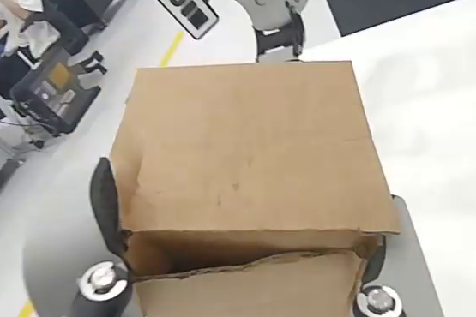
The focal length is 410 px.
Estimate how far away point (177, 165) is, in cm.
12.1
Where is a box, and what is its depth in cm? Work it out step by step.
Location: (258, 206)
Opposite edges: (119, 211), (390, 196)
Size in pixels = √((390 − 119)² + (211 − 196)²) = 271 px
Physical size ≈ 7.3 cm
Distance from the camera = focal length × physical size ÷ size in pixels = 410 × 7.3 ÷ 271 = 11.0 cm
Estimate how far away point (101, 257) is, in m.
0.10
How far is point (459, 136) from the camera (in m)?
0.45
